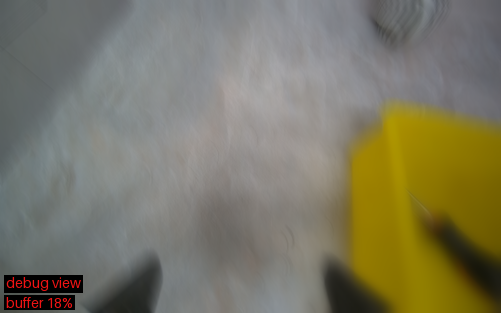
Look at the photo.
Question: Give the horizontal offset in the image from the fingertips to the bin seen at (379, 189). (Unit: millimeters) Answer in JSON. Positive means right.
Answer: {"right_mm": 127}

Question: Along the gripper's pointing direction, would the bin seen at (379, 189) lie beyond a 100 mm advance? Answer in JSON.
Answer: {"estimate": false}

